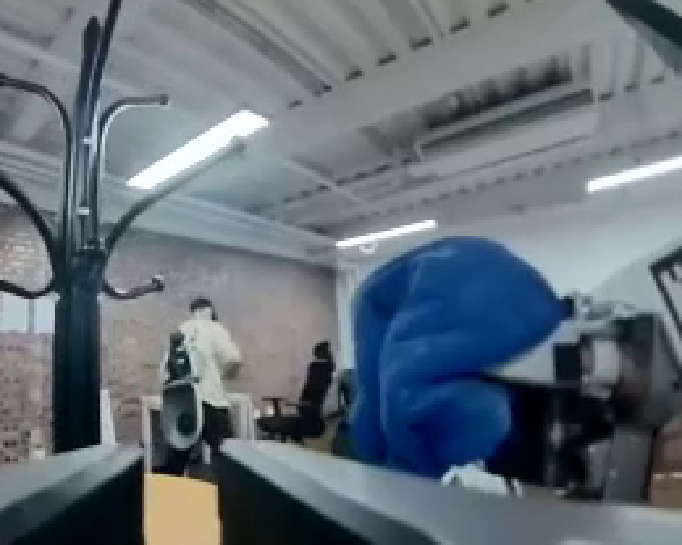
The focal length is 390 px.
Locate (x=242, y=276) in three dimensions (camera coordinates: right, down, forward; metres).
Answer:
(-1.095, 0.050, 4.469)

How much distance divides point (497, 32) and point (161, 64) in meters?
1.954

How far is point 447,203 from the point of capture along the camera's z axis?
520.6 centimetres

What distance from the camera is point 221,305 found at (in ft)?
13.396

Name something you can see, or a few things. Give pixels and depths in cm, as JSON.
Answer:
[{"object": "rack", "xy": [80, 292], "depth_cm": 34.0}]

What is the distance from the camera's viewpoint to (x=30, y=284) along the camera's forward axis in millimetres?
2203

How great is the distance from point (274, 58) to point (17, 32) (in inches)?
59.07

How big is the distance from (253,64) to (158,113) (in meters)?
0.822

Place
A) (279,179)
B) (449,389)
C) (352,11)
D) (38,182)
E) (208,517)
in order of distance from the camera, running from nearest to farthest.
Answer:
(449,389)
(208,517)
(352,11)
(38,182)
(279,179)

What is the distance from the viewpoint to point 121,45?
1.740 m

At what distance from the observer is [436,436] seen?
191 millimetres

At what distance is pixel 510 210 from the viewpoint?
4930 mm

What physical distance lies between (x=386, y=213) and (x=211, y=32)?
3.578 meters

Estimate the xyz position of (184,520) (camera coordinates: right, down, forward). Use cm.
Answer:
(-38.9, 73.3, 98.9)

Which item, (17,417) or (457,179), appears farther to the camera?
(457,179)

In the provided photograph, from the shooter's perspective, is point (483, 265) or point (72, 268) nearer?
point (483, 265)

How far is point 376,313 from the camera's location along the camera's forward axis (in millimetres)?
253

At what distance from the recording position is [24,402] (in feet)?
6.733
